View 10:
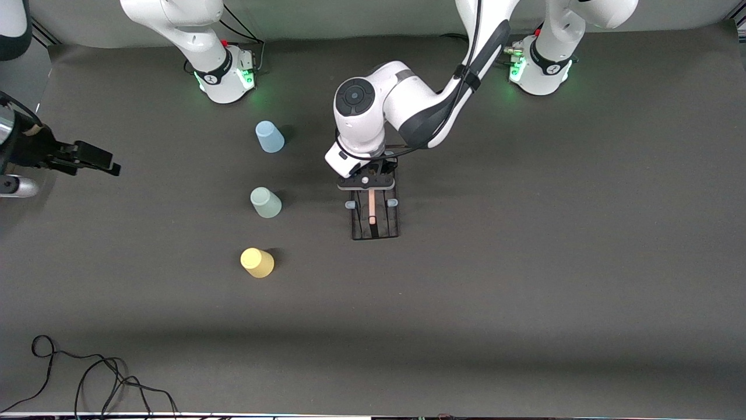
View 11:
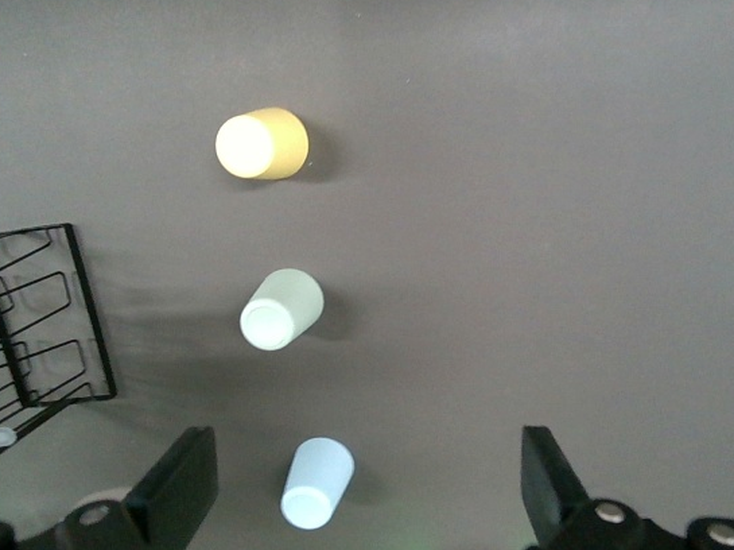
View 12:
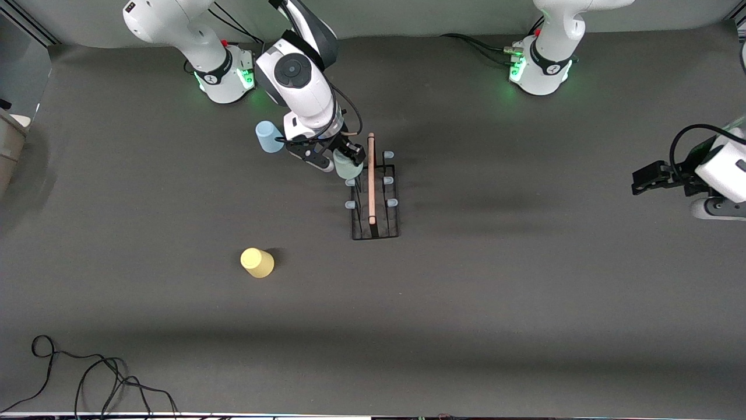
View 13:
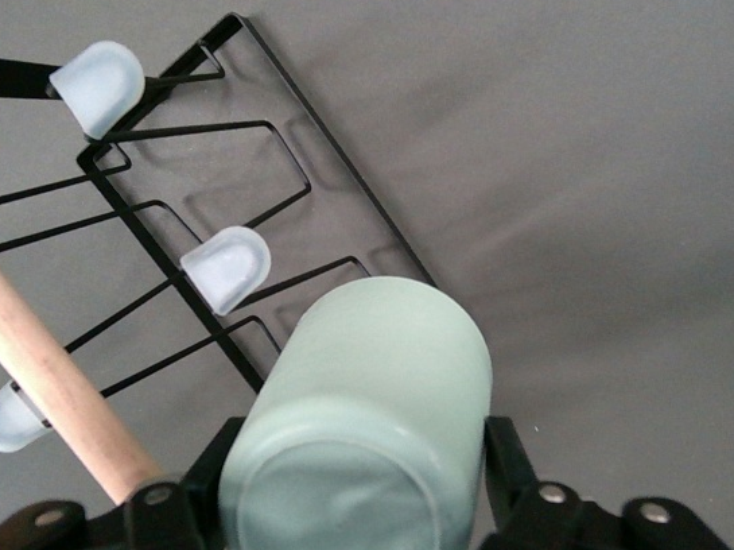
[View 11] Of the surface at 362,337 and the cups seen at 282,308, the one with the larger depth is the surface at 362,337.
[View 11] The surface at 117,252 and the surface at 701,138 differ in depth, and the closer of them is the surface at 701,138.
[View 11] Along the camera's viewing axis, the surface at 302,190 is 57.7 centimetres out.
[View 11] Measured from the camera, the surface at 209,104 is 56.5 centimetres away.
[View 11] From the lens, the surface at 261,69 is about 54.7 centimetres away.
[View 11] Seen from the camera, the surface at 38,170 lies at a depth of 61.8 centimetres.
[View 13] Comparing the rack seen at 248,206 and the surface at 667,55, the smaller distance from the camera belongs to the surface at 667,55.
